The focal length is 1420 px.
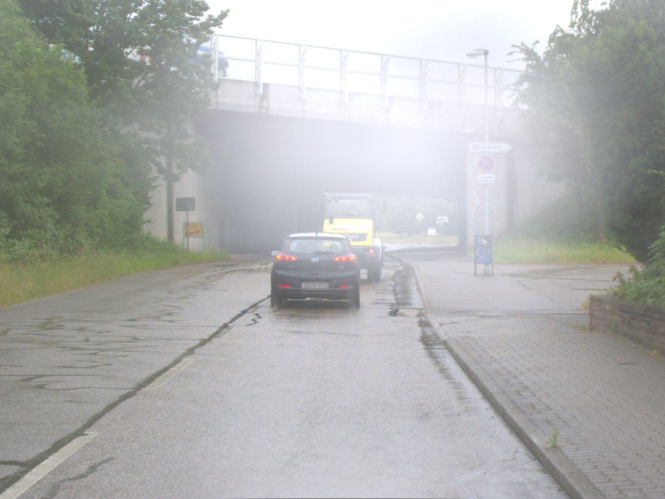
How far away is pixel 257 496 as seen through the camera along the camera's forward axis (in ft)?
26.5

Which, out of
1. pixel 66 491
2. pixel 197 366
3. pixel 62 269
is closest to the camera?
pixel 66 491

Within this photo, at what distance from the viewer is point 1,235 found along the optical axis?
3356cm

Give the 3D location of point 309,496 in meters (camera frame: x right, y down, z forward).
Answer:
(-0.13, 1.40, 8.14)

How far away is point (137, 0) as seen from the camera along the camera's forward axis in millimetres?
57011

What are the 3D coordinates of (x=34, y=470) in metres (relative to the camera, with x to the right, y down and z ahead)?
(-1.79, 1.32, 8.56)

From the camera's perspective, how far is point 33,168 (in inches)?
1565

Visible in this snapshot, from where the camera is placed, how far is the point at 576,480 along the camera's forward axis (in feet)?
27.7

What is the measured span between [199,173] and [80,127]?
105 feet

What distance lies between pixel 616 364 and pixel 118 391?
4.98m

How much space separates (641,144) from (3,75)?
15.9 m

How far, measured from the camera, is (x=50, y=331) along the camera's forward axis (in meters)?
19.8

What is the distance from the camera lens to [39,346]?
1747cm

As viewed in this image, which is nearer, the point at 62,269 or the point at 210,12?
the point at 62,269

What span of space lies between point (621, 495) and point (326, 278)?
1867 cm

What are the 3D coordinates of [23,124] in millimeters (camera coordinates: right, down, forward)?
(-7931, -3164, 36478)

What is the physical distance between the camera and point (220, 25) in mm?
61264

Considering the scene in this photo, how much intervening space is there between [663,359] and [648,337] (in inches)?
85.3

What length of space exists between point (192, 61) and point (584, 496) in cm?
5185

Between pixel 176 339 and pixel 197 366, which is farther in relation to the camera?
pixel 176 339

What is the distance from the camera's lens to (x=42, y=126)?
120 feet

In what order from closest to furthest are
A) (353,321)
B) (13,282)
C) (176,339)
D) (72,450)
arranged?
(72,450) → (176,339) → (353,321) → (13,282)

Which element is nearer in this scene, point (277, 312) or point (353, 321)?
point (353, 321)
